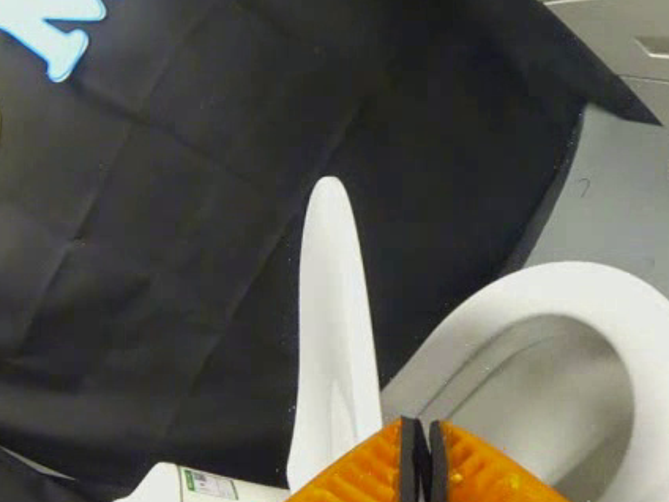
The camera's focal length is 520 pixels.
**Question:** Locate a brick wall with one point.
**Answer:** Not in frame

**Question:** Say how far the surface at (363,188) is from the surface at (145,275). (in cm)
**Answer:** Around 49.8cm

